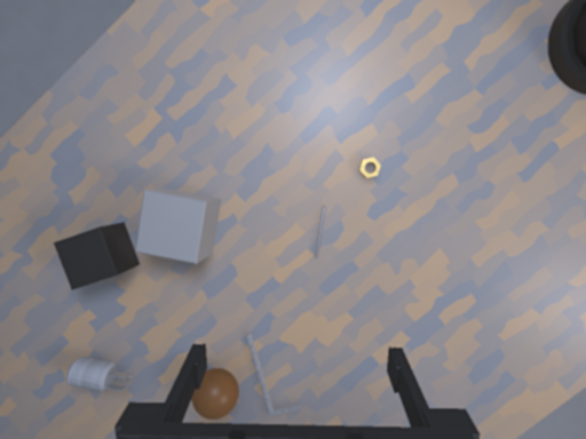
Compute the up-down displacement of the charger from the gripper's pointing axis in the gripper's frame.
down 12.4 cm
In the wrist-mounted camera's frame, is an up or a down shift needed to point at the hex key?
down
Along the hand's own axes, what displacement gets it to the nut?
right 6.8 cm, up 6.0 cm and forward 18.6 cm
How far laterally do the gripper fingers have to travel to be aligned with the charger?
left 18.4 cm
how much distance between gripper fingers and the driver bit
18.4 cm
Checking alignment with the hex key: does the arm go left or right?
left
